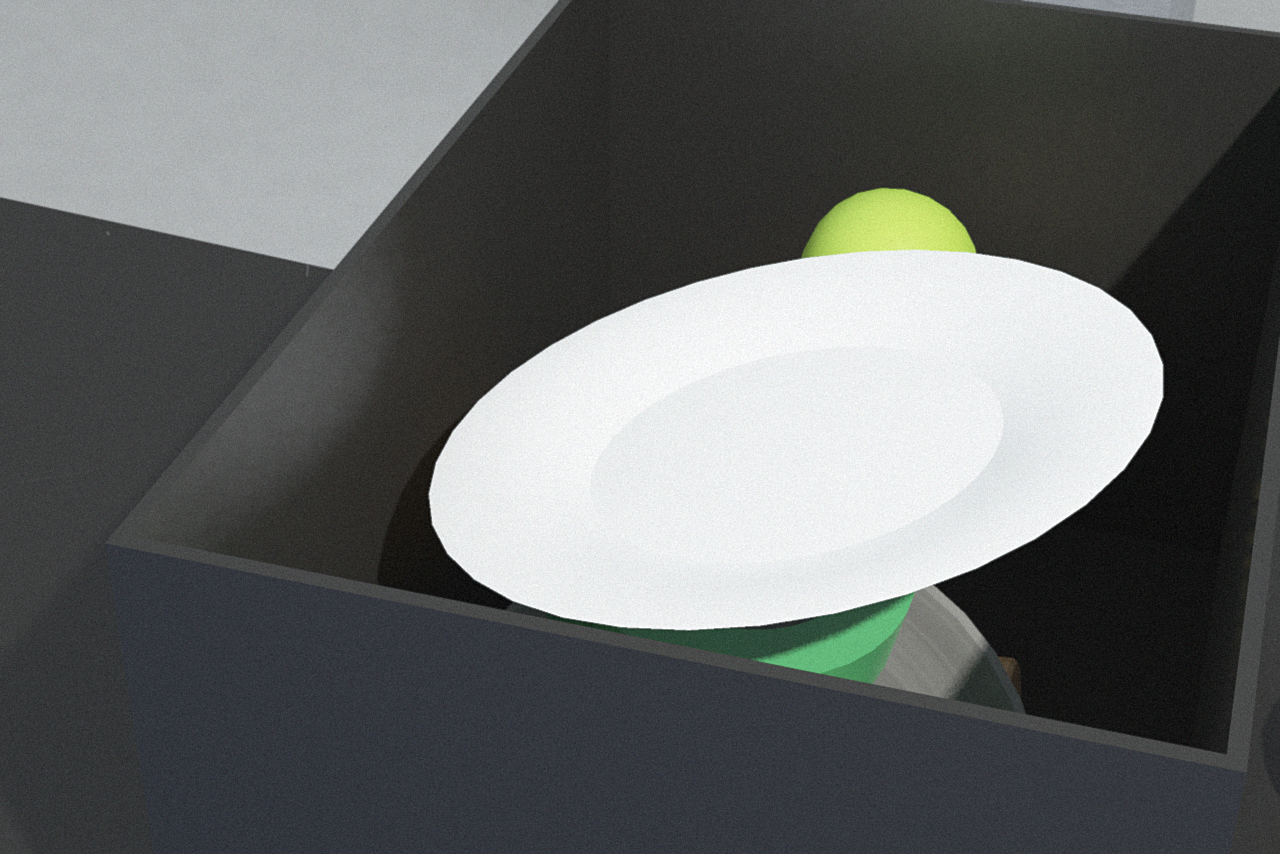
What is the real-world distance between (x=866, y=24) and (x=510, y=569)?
29.9cm

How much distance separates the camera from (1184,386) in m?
0.844

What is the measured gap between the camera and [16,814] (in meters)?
0.758

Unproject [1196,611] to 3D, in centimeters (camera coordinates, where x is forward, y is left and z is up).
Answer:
(84.9, -21.1, -7.0)

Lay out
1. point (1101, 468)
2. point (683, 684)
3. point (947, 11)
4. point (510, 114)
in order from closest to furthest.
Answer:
point (683, 684), point (1101, 468), point (510, 114), point (947, 11)

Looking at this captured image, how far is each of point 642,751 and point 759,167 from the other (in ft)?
1.262

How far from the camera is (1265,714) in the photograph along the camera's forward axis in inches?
31.69

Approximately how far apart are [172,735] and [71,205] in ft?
7.946

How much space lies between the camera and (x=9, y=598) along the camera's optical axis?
855 millimetres

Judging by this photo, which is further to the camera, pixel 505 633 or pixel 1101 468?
pixel 1101 468

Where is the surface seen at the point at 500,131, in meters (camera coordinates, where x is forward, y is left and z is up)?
(0.732, 0.046, 0.097)

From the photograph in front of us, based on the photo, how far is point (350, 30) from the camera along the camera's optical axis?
10.892 ft

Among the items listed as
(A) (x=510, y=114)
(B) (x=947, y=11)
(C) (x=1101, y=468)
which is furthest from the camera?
(B) (x=947, y=11)

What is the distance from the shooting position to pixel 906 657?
710mm

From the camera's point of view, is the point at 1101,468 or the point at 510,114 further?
the point at 510,114

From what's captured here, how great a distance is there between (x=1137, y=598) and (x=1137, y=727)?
75 millimetres

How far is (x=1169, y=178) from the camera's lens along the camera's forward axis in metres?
0.801

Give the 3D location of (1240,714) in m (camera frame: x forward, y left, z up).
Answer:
(0.474, -0.127, -0.061)

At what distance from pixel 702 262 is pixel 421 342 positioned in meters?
0.209

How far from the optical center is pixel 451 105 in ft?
10.215

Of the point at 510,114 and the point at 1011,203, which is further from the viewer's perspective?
the point at 1011,203

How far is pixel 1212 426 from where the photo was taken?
0.850 meters

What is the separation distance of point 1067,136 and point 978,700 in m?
0.223
